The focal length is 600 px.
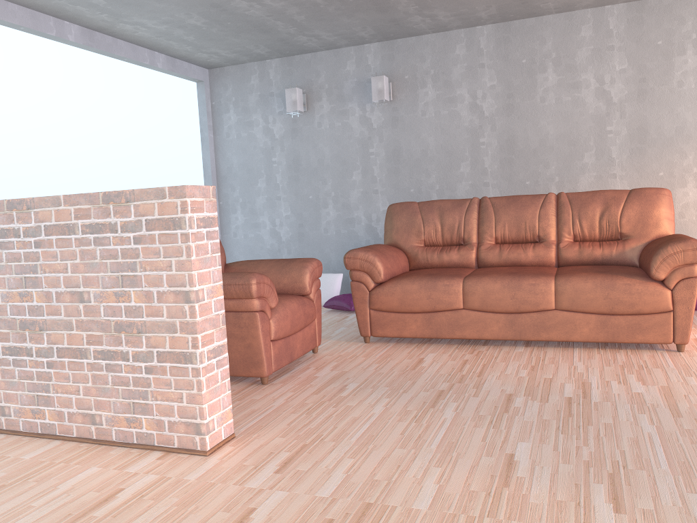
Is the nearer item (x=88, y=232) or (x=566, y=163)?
(x=88, y=232)

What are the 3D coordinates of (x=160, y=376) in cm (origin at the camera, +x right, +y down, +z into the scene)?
(-75, 46, 241)

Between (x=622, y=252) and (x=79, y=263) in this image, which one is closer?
(x=79, y=263)

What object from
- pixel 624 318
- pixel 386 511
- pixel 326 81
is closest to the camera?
pixel 386 511

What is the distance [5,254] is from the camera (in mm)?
2643

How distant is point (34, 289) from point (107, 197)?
572 mm

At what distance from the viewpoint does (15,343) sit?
2.68 meters

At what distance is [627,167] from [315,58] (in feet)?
9.96

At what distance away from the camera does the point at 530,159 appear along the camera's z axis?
530 cm

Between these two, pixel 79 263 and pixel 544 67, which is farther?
pixel 544 67

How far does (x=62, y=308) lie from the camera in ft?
8.39

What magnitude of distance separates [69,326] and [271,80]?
4144 mm

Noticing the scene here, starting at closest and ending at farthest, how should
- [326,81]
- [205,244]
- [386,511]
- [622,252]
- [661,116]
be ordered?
[386,511]
[205,244]
[622,252]
[661,116]
[326,81]

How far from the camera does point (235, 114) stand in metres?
6.28

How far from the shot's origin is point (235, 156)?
20.8 feet

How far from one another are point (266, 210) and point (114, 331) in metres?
3.89

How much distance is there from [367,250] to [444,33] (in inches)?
97.8

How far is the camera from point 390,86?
5657 millimetres

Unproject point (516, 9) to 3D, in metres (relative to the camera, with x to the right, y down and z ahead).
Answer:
(1.37, -2.06, 4.92)

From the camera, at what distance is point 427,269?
14.6 feet

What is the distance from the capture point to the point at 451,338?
3932mm

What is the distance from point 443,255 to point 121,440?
2.69 meters

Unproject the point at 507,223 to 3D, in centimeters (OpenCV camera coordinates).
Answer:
(116, -28, 441)
